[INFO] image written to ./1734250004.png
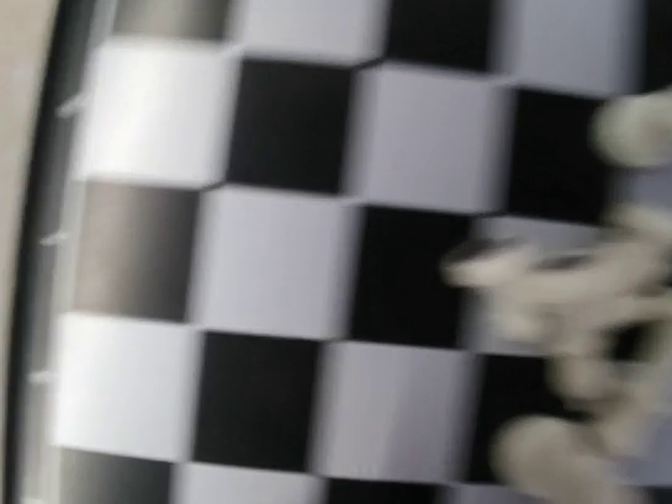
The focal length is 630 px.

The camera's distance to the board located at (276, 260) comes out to 142 mm.
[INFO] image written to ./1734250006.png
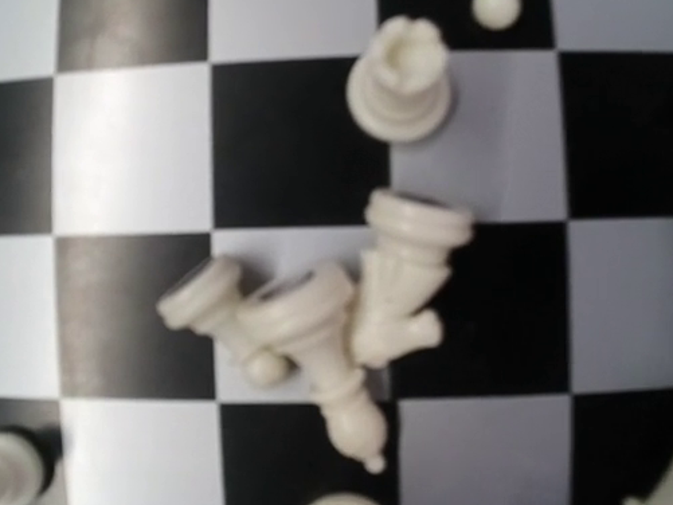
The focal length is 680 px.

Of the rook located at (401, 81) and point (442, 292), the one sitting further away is point (442, 292).
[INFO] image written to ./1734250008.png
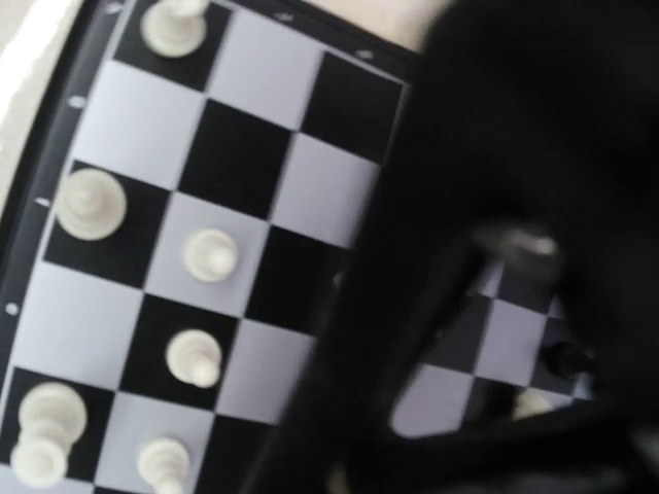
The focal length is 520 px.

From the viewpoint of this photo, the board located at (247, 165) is 164 mm away.
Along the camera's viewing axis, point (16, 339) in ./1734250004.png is 140 mm out.
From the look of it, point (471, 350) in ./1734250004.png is 143 mm from the camera.
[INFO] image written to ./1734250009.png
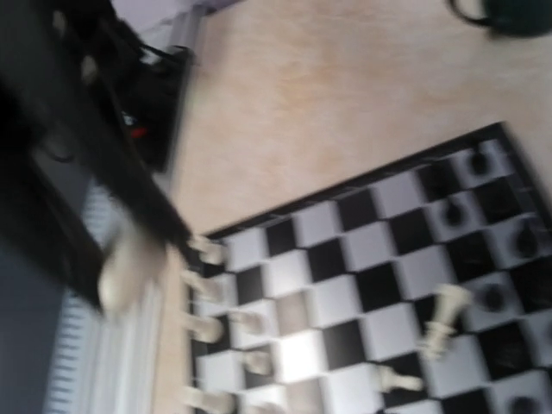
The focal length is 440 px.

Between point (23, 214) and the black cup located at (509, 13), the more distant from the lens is the black cup located at (509, 13).
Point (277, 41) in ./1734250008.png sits 167 mm from the camera.
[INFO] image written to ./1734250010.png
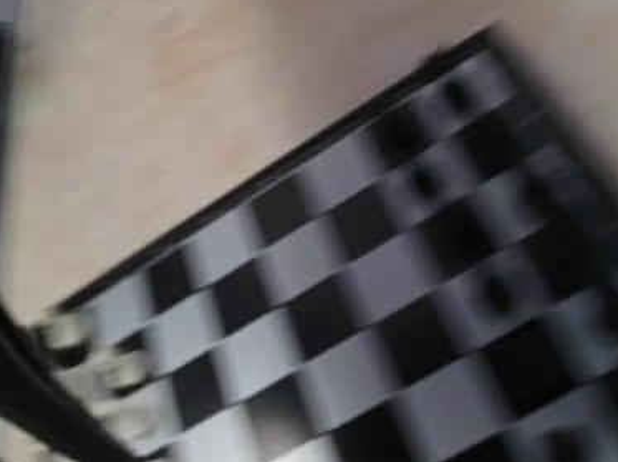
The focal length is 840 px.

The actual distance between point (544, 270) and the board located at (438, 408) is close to 63 mm.
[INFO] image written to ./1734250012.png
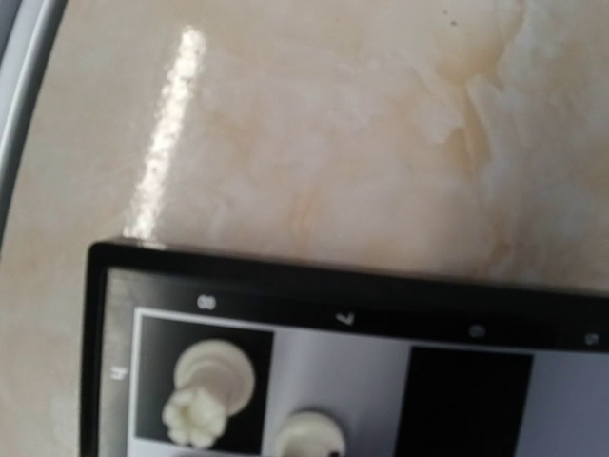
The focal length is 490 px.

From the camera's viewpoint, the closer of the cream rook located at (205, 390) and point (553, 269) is the cream rook located at (205, 390).
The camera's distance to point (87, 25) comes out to 123 mm.
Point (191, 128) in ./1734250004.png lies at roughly 141 mm from the camera.
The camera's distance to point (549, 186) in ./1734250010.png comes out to 318 mm.
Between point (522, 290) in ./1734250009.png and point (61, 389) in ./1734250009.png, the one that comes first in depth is point (522, 290) in ./1734250009.png.
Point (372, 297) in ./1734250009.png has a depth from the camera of 285 mm.
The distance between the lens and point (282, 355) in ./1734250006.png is 118 mm.
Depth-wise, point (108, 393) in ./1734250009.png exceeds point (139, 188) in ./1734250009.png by 277 mm.
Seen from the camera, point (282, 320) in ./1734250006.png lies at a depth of 105 mm.
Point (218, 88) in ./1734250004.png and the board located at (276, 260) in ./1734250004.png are 42 mm apart.
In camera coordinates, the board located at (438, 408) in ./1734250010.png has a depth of 295 mm.
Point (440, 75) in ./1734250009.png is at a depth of 368 mm.
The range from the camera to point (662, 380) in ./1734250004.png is 141 mm.
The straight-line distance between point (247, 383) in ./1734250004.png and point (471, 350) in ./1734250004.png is 52 mm.
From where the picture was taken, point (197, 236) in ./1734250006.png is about 124 mm away.
